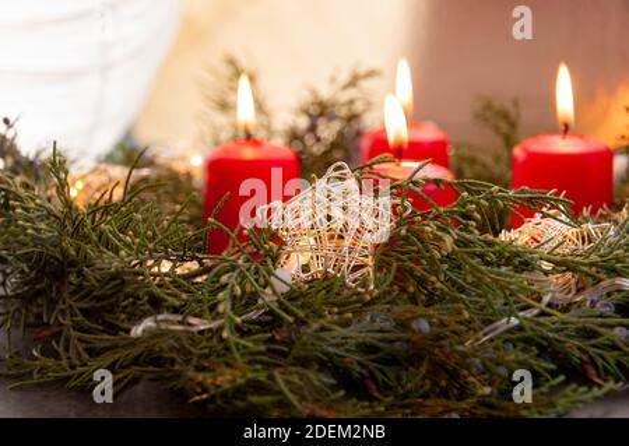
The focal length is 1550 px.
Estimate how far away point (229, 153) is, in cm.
78.0
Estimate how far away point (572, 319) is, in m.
0.640
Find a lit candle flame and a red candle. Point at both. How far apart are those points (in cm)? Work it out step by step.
Lit candle flame: at (564, 98), depth ≈ 83.2 cm
Red candle: at (245, 175), depth ≈ 77.1 cm
Difference across the image ≈ 17.4 cm
Depth difference = 83.2 - 77.1 = 6.1 cm
Straight-line distance = sqrt(difference across the image^2 + depth difference^2) = sqrt(17.4^2 + 6.1^2) = 18.4 cm
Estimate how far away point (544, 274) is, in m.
0.667
